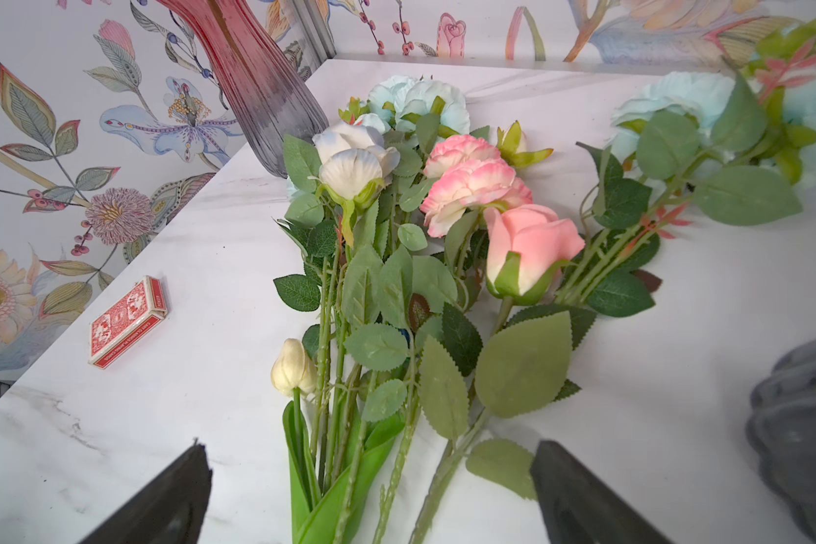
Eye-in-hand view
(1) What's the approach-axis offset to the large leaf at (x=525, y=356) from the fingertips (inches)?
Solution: The large leaf at (x=525, y=356): 3.7 inches.
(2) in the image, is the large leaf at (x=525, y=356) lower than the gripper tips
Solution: No.
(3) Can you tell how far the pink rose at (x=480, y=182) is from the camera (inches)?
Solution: I'd say 8.7 inches.
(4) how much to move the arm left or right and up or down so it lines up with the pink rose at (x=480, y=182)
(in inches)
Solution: Roughly 2.8 inches to the right and 1.8 inches up.
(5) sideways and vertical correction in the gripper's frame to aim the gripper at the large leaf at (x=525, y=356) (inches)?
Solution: To line the gripper up with the large leaf at (x=525, y=356) in its own frame, it should move 3.6 inches to the right and 1.4 inches down.
